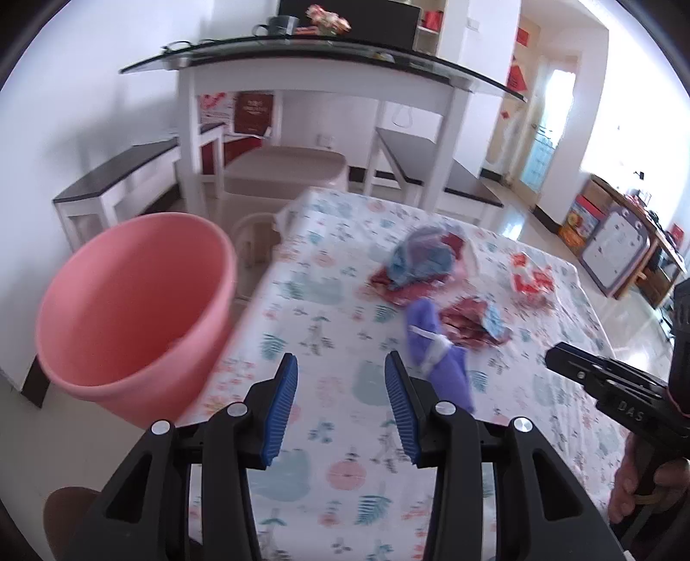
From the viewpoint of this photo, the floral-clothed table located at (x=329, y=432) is 15.9 centimeters away.
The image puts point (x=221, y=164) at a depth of 121.5 centimeters.
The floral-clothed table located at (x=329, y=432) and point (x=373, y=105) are 175.4 centimeters apart.
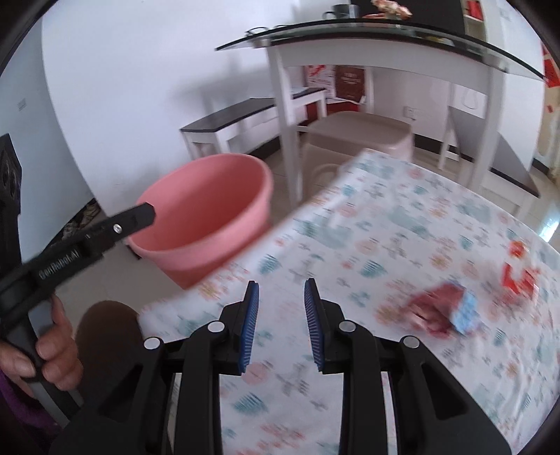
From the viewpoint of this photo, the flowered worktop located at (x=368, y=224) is 24.3 centimeters away.
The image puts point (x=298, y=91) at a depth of 111.5 centimeters.
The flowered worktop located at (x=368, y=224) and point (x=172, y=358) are 23.8 centimeters apart.
